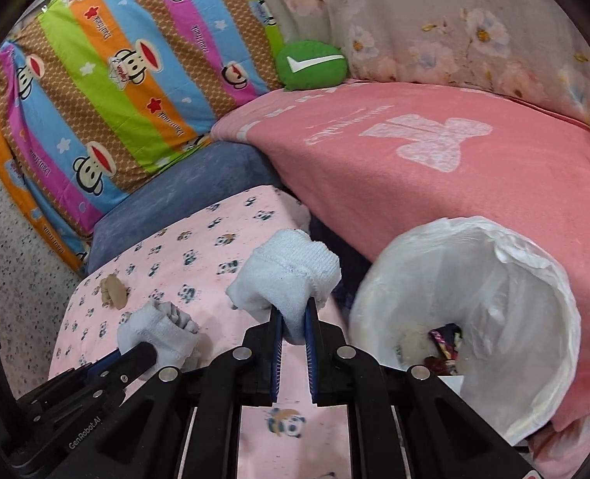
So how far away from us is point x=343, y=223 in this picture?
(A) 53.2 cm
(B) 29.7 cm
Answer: A
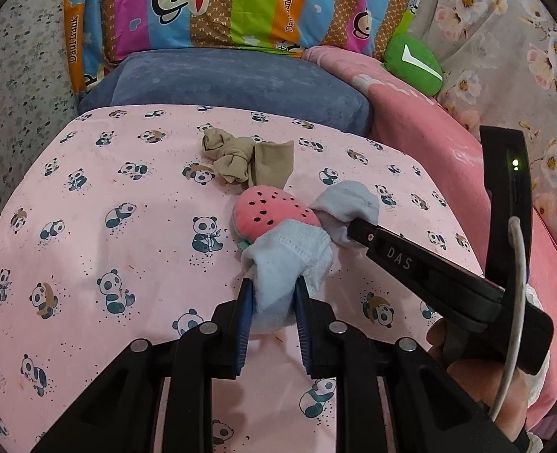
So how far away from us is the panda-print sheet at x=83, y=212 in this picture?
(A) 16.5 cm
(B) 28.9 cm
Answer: A
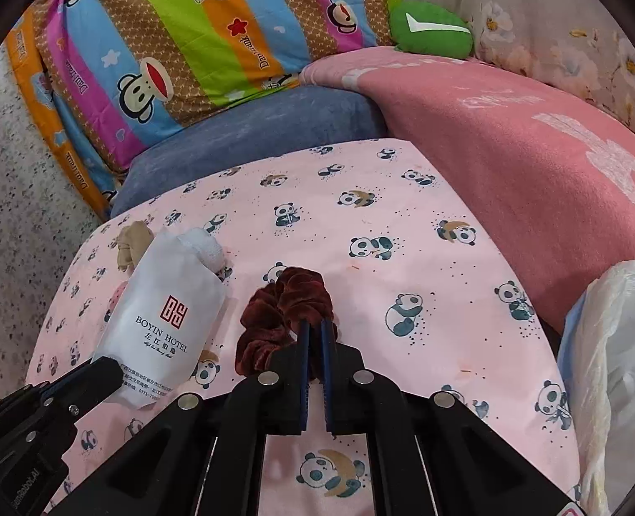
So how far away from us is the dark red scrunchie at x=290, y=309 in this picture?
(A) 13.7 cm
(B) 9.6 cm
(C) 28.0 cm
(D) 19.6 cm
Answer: A
